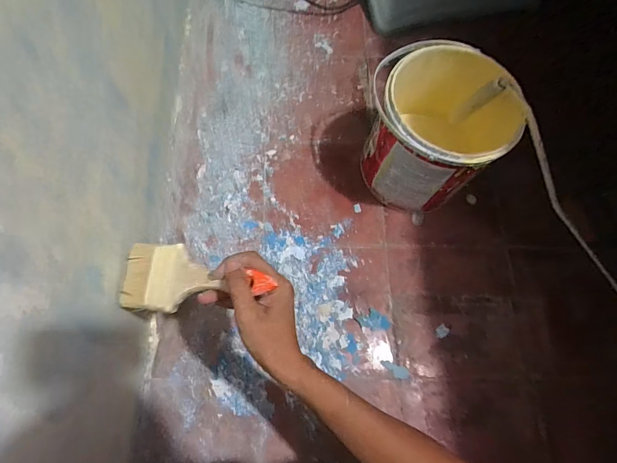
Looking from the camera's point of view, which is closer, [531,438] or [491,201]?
[531,438]

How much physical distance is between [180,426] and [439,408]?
0.359 meters

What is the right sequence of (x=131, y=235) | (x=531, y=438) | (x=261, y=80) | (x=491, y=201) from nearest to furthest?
(x=131, y=235) < (x=531, y=438) < (x=491, y=201) < (x=261, y=80)

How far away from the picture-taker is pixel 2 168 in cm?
24.9

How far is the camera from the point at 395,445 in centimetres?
34.0

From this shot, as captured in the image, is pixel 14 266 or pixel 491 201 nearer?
pixel 14 266

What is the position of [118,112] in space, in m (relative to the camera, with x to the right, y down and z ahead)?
(-0.227, -0.142, 0.434)

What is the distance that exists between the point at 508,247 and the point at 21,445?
2.151 ft

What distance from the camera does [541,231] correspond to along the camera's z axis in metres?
0.579

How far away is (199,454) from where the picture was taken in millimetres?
495

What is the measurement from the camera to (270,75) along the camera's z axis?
0.718 metres

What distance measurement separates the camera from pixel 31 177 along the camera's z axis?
281 mm

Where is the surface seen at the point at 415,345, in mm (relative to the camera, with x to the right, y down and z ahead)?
(156, 167, 562)

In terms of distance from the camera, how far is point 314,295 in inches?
22.75

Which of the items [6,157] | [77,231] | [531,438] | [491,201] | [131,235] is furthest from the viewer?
[491,201]

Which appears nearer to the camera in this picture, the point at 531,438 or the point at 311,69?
the point at 531,438

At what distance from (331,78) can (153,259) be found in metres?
0.508

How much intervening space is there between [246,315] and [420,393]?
34.0cm

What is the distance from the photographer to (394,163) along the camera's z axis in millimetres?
554

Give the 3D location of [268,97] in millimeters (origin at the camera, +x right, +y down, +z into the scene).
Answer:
(-77, -250, 700)

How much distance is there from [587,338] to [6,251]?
2.512ft

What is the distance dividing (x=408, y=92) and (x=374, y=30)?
26.1 centimetres

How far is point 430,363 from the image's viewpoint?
0.559 m
